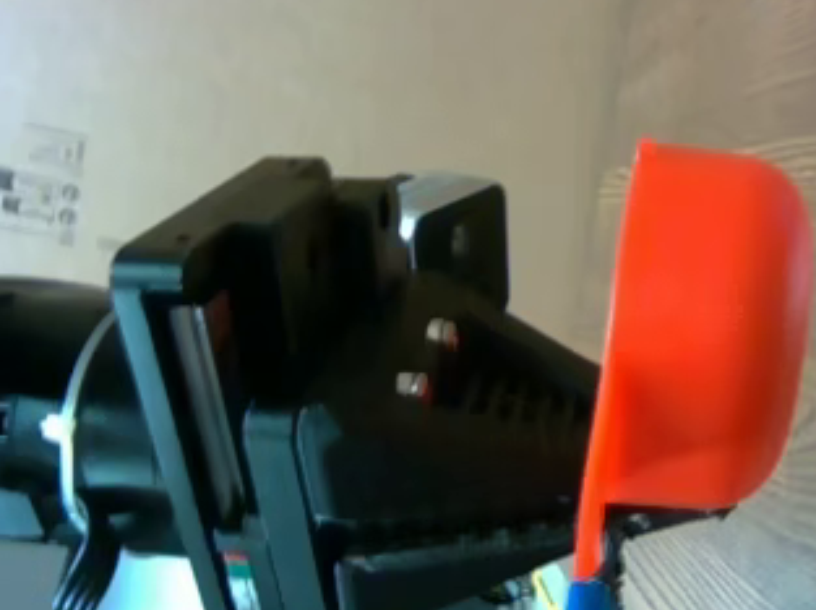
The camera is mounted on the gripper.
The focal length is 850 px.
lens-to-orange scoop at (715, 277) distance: 12.4cm
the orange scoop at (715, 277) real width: 3.0cm
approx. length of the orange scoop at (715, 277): 5.5cm
